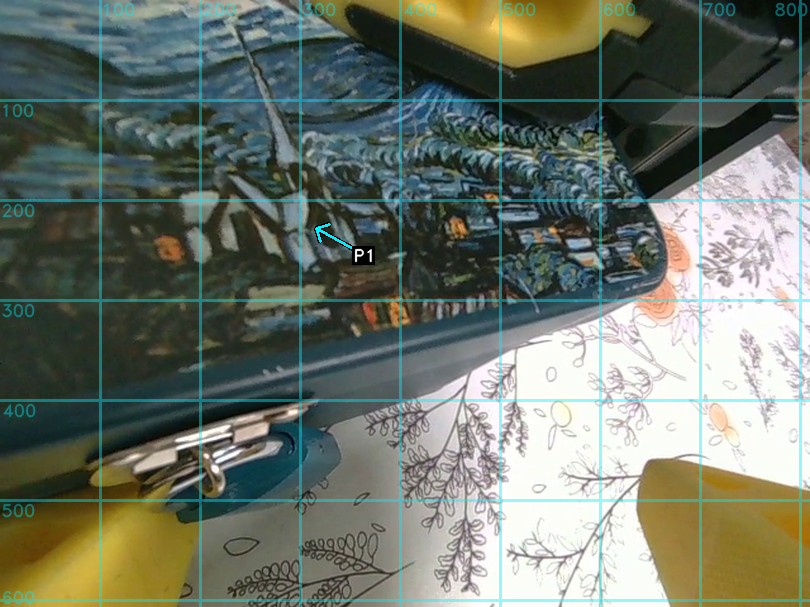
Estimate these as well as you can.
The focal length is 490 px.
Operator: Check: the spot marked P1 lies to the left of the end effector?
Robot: yes
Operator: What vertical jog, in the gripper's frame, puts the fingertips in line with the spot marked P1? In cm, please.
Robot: Should be 5.5 cm up.
